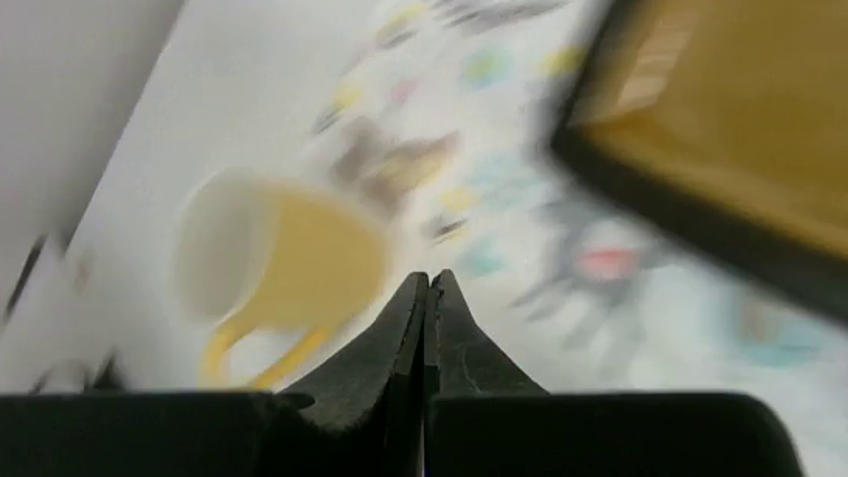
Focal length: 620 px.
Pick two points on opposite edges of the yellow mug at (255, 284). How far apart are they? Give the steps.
True span ≈ 10.8 cm
Edges: (172, 266), (365, 308)
Span in the image = √((365 − 172)² + (308 − 266)²) = 198 px
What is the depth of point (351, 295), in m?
0.347
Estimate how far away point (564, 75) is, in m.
0.324
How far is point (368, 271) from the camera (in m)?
0.348
